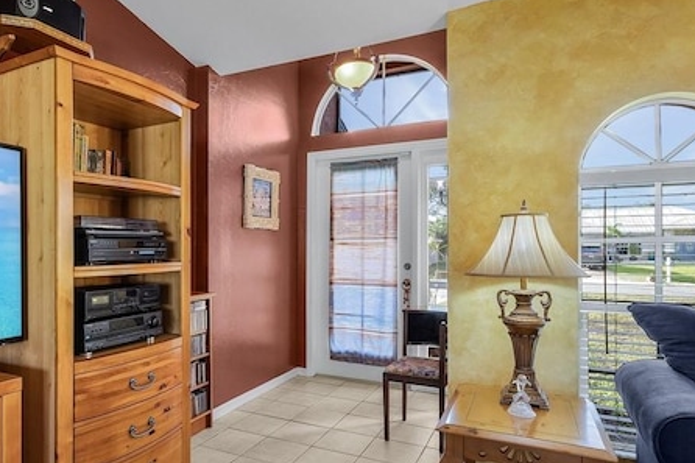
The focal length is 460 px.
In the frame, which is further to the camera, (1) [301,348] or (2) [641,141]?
(1) [301,348]

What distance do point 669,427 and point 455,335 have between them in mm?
1024

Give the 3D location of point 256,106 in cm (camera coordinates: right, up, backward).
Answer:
(-74, 100, -362)

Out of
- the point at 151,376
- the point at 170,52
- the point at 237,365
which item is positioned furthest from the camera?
the point at 237,365

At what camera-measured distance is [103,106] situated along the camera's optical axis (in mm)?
2031

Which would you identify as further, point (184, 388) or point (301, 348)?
point (301, 348)

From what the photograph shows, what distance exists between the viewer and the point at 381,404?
359 cm

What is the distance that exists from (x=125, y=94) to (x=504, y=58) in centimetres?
181

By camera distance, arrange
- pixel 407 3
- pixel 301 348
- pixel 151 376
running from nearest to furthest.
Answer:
pixel 151 376 < pixel 407 3 < pixel 301 348

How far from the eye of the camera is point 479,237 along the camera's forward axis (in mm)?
2422

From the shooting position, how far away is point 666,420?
1.54 metres

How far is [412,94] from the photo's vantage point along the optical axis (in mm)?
3978

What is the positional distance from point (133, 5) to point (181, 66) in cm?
52

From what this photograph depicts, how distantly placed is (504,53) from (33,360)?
2515mm

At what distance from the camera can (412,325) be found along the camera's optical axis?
3395 millimetres

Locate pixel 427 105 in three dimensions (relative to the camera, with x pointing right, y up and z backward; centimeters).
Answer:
(64, 105, -391)

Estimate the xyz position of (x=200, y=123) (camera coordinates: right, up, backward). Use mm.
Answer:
(-1023, 743, -3073)

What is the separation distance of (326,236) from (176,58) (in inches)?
79.1

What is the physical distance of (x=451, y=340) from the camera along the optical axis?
2474mm

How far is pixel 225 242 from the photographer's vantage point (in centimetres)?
326

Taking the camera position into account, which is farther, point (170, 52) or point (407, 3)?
point (170, 52)

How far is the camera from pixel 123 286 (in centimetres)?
205

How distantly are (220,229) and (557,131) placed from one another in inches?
84.2
